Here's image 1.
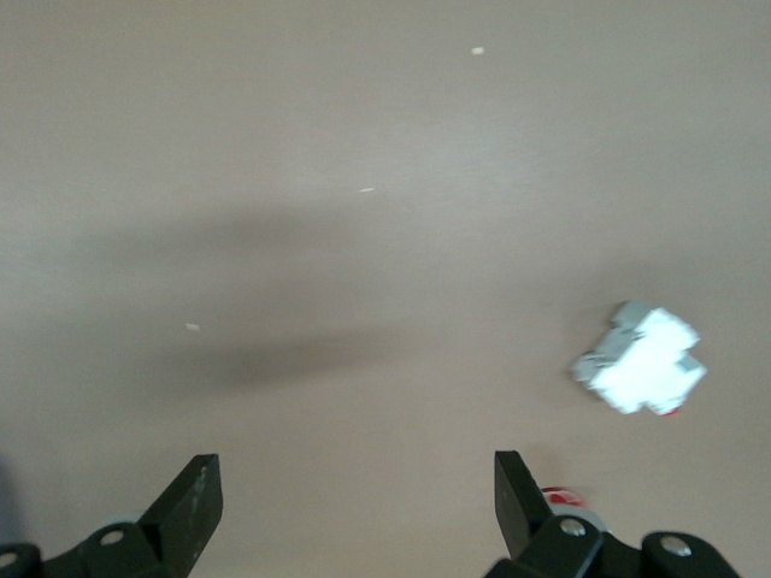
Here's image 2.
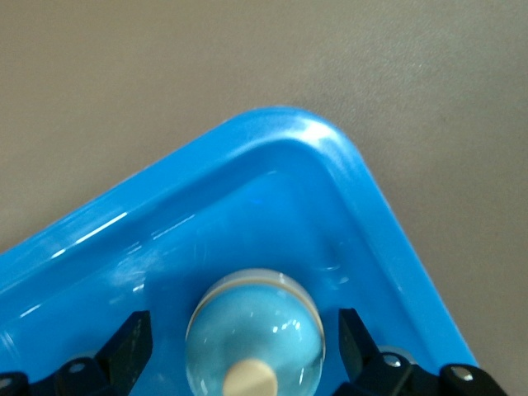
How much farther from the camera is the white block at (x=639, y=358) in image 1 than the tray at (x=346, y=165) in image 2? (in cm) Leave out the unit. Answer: 22.6
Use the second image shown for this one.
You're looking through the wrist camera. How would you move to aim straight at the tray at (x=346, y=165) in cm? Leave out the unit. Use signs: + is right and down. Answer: [4.1, -7.7]
